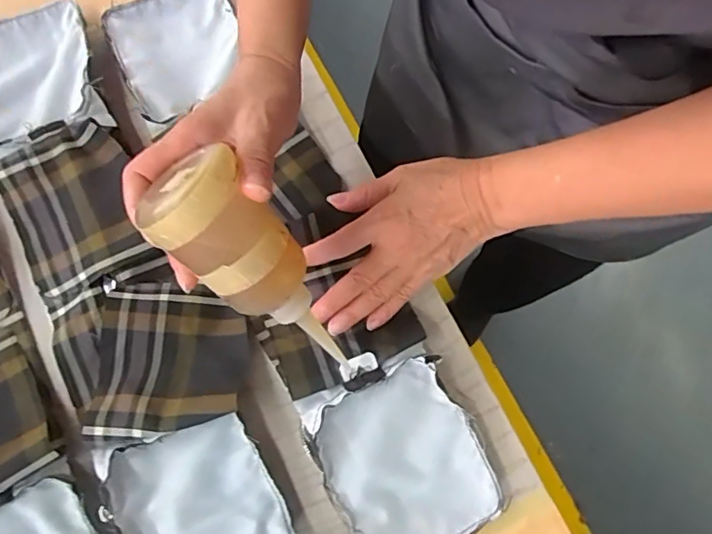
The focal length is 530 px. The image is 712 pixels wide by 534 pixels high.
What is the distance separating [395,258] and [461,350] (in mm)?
96

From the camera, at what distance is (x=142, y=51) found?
47.7 centimetres

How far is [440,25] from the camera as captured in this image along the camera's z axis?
1.770 ft

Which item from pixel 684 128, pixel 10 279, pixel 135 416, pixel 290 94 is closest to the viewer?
pixel 684 128

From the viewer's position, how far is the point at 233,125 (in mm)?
322

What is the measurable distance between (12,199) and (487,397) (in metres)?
0.425

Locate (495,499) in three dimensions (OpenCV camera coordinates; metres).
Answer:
(0.102, 0.171, 0.391)

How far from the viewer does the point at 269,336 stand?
0.424 meters

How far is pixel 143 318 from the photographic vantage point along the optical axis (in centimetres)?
41.3

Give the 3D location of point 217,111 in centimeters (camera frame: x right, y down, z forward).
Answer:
(-8.4, -9.4, 32.5)

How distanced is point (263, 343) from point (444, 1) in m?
0.357

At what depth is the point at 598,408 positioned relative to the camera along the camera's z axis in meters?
1.172

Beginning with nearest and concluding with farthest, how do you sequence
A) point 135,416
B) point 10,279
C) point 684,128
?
point 684,128, point 135,416, point 10,279

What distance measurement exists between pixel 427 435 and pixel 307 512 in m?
0.108

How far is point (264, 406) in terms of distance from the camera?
0.415 meters

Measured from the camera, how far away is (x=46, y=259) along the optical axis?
0.435m

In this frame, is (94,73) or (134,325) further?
(94,73)

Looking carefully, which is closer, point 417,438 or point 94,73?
point 417,438

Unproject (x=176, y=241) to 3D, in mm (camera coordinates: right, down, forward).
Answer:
(-96, -13, 282)

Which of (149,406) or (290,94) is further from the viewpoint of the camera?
(149,406)

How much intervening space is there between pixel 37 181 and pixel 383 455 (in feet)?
1.188

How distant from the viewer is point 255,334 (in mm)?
423

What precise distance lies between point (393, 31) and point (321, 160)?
0.212 m
